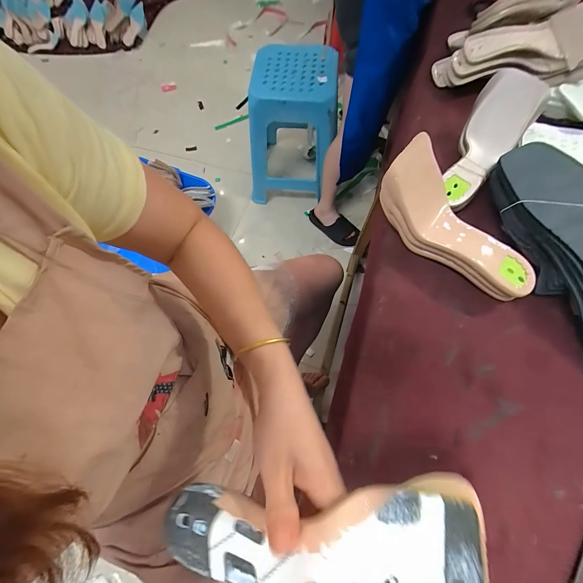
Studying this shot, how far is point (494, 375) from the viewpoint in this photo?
364mm

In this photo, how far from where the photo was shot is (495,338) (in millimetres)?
382

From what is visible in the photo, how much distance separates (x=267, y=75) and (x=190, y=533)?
110.4 cm

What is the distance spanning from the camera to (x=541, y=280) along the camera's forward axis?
0.379 meters

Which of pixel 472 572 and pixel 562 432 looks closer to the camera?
pixel 472 572

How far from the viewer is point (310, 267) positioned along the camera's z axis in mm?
591

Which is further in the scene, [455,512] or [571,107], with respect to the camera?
[571,107]

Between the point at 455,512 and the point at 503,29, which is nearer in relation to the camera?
the point at 455,512

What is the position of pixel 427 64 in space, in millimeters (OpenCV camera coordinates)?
(272, -452, 559)

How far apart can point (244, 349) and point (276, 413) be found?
65mm

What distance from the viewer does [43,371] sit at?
0.514 feet

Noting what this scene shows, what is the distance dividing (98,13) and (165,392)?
2349mm

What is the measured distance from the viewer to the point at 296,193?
4.292 feet

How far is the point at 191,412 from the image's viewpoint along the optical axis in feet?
1.126

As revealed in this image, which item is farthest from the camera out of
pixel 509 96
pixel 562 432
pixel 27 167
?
pixel 509 96

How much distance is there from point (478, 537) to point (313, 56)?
115.7cm

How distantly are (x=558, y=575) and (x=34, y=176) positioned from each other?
0.552m

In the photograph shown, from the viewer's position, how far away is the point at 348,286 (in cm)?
100.0

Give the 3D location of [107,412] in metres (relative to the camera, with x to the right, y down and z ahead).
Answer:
(-0.124, 0.082, 0.190)

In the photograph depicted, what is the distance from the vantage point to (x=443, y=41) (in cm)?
61.0

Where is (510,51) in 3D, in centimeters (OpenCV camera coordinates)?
(36.9, -40.5, 47.3)

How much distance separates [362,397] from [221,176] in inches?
49.73

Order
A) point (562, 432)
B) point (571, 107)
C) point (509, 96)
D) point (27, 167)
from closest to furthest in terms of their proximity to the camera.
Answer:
point (27, 167) < point (562, 432) < point (509, 96) < point (571, 107)
